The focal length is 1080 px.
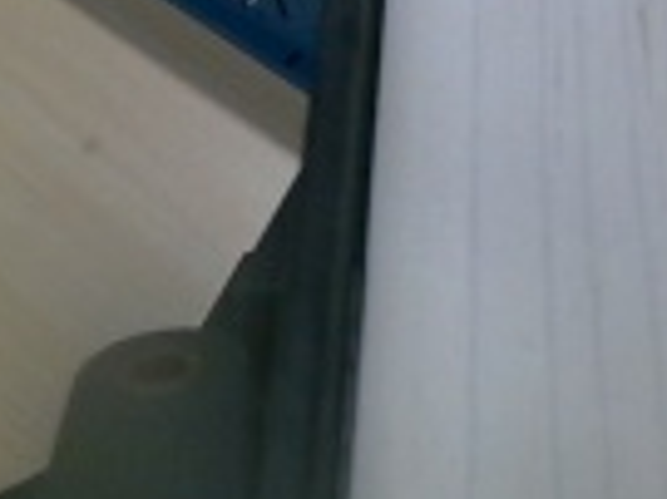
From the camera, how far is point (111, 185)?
1.057ft

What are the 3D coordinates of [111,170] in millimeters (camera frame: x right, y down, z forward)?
(-62, -23, 325)

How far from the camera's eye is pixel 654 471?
61mm

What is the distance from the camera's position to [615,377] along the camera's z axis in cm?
6.4

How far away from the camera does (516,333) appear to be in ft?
0.217

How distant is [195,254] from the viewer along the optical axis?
304mm

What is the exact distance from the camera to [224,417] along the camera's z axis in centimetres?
7.5

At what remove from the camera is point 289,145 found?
0.316 m

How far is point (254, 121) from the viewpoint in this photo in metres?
0.323

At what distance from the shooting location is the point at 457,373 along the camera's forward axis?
6.6 centimetres
